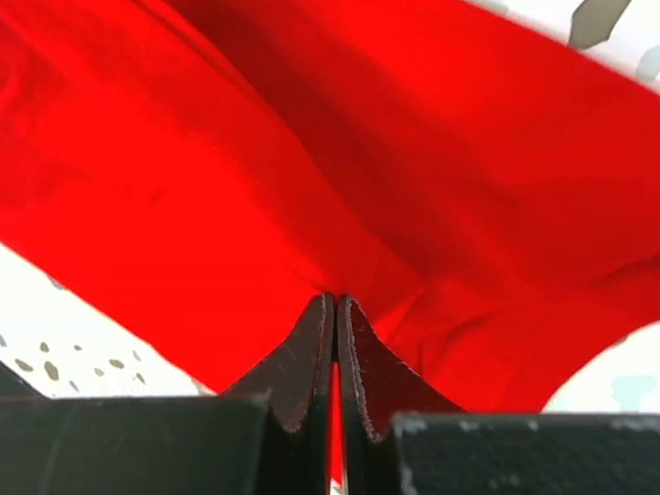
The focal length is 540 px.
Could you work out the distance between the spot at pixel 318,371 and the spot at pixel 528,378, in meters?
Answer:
About 0.15 m
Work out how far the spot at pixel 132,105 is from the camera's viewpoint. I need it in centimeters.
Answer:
About 18 cm
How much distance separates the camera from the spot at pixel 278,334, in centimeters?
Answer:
About 25 cm
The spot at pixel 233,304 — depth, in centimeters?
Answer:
About 26 cm
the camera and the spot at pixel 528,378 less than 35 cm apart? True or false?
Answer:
True
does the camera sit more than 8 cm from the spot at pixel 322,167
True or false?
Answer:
True
